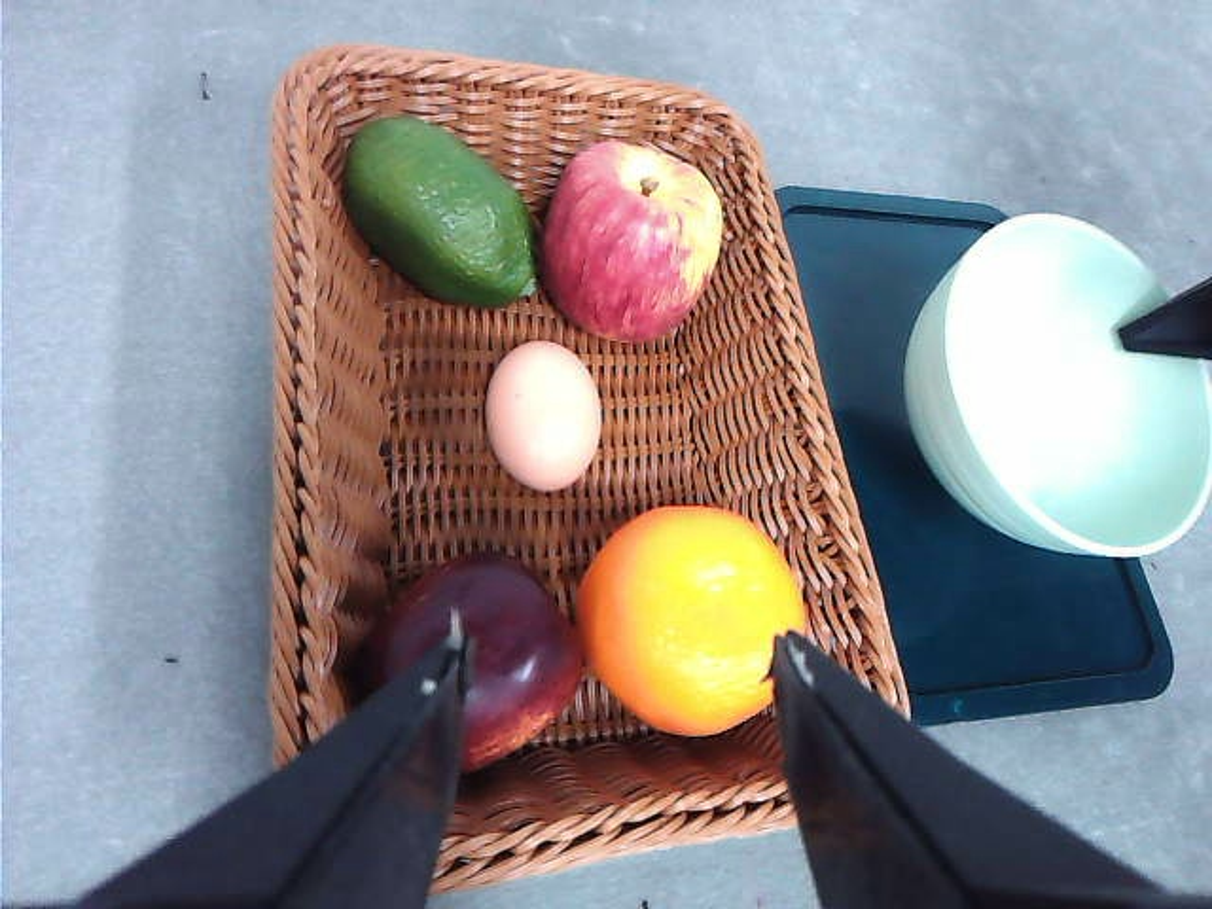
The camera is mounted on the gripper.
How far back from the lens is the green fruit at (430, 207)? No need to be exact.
Roughly 32 cm.
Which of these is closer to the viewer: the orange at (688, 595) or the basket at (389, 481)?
The orange.
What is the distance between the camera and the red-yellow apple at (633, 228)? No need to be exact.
Looks like 32 cm.
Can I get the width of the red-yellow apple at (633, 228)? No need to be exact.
7 cm
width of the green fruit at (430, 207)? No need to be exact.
roughly 5 cm
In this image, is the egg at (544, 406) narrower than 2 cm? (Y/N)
N
